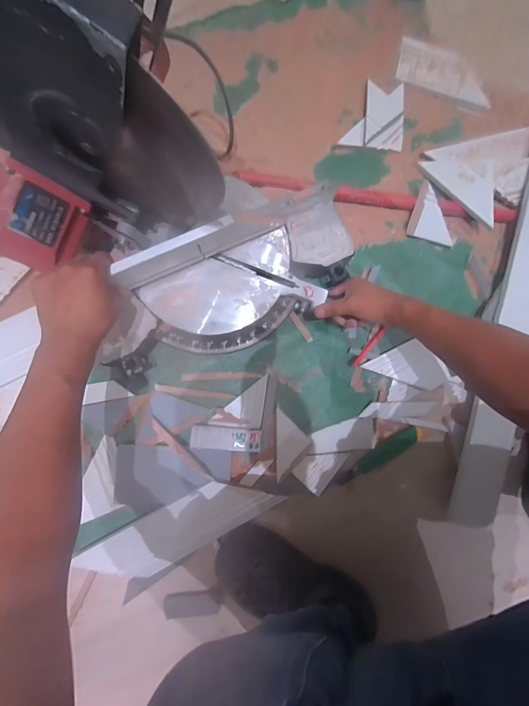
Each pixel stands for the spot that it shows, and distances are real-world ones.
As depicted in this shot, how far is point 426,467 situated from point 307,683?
0.47 m

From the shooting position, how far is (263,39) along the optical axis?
58.6 cm

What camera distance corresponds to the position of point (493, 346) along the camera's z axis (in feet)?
1.13

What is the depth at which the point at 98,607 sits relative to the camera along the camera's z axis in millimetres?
525

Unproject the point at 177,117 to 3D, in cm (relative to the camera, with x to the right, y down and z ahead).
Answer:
(-6.2, -16.8, 21.8)

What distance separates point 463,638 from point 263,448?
34.8 cm

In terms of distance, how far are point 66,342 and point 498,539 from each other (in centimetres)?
84.2

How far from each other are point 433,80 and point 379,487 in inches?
31.70

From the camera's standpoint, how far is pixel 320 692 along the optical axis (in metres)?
0.22

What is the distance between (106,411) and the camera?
21.32 inches

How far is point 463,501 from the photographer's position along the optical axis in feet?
1.90

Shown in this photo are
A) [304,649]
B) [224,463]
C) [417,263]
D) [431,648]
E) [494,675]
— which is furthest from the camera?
[417,263]

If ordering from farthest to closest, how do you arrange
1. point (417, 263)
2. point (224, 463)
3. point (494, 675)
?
point (417, 263)
point (224, 463)
point (494, 675)

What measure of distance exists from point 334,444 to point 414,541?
0.25m

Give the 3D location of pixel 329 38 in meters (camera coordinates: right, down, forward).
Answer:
(0.129, -0.620, 0.605)

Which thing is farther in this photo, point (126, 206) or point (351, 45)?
point (351, 45)

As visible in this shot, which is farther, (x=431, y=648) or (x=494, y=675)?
(x=431, y=648)

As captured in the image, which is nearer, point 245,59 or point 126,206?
point 126,206

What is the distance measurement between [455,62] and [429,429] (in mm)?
716

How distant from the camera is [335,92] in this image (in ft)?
1.97

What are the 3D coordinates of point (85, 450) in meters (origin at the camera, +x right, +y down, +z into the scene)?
(-0.316, 0.172, 0.541)

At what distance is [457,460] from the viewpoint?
0.58 metres

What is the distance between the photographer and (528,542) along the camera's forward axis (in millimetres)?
605
